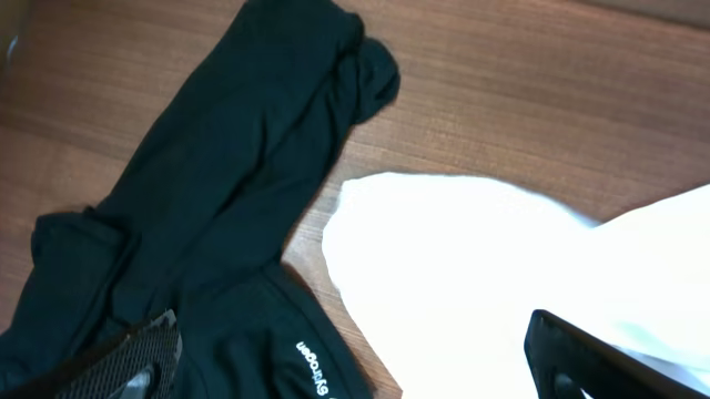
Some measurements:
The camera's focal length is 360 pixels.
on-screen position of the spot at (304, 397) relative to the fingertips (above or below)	below
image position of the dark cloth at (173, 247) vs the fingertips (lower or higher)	higher
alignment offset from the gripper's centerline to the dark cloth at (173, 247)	16.8 cm to the left, 11.4 cm down
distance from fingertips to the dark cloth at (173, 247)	29.0 cm
